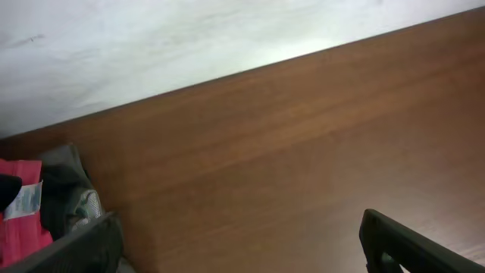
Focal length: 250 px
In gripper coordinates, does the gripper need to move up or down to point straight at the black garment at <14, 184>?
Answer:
Down.
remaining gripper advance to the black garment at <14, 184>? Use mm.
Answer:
About 135 millimetres.
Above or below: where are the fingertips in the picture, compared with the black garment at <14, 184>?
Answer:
Below.
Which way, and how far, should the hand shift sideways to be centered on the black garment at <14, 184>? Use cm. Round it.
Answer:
24 centimetres left.
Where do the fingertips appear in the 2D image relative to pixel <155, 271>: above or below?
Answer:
Above.
